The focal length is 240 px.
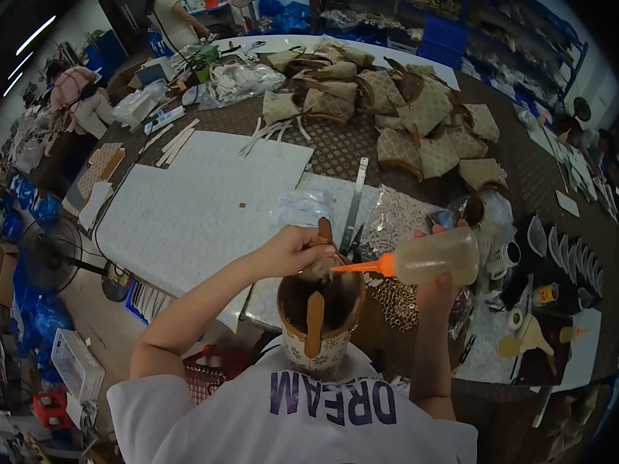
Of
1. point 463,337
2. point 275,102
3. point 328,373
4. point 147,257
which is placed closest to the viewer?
point 328,373

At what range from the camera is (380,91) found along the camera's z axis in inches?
32.50

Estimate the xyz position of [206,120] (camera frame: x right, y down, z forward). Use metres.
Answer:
(-0.498, -0.563, 1.011)

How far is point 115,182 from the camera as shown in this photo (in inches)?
35.80

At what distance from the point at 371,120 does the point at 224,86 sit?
782 millimetres

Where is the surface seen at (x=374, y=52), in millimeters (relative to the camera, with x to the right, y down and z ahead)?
(472, -1214, 1231)

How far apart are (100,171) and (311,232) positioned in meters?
1.403

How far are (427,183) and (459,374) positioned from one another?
0.692 m

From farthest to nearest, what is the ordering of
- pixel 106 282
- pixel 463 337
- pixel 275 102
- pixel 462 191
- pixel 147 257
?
pixel 106 282 → pixel 275 102 → pixel 462 191 → pixel 147 257 → pixel 463 337

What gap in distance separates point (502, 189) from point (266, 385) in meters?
1.086

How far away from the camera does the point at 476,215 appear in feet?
2.236

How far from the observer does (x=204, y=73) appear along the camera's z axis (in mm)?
1100

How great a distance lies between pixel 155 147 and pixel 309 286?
1.083 meters

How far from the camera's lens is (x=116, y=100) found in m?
1.669

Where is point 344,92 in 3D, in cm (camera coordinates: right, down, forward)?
(15.1, -55.2, 82.8)

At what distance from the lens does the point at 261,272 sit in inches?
12.80

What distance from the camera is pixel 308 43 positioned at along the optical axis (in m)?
1.224

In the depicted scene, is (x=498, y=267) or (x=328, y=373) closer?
(x=328, y=373)

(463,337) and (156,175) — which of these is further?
(156,175)

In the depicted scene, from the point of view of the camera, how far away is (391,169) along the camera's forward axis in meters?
0.838

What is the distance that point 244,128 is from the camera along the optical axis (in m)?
0.941

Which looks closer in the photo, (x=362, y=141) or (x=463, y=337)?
(x=463, y=337)

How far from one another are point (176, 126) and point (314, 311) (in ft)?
3.983
